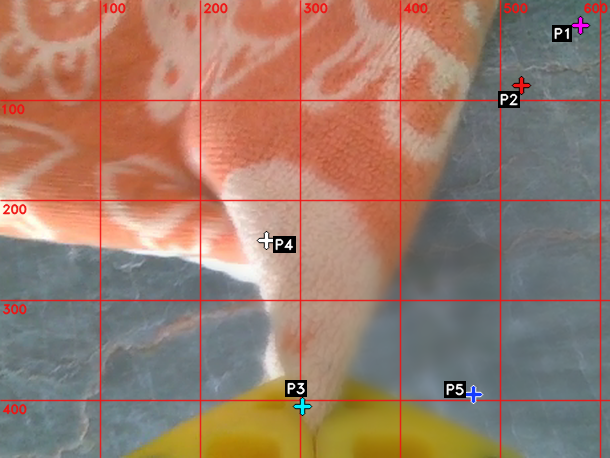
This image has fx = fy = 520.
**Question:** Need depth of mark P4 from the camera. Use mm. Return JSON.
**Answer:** {"result_mm": 98}

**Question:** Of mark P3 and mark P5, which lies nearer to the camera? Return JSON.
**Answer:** {"result": "mark P3"}

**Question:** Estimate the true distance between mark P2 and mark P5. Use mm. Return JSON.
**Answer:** {"result_mm": 104}

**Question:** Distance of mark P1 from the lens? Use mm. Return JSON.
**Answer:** {"result_mm": 160}

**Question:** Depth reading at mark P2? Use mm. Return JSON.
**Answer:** {"result_mm": 166}

